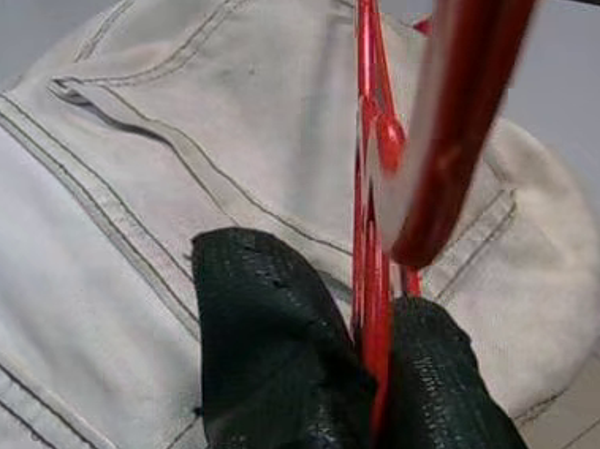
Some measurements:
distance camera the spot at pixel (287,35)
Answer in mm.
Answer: 252 millimetres
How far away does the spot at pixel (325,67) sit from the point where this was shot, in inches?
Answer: 9.2 inches
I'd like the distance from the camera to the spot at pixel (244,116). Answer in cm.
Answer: 22.5 centimetres
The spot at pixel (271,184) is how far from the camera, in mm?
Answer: 192 millimetres
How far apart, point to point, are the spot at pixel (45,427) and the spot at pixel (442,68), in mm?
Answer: 126 millimetres
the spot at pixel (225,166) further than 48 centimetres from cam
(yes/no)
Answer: No
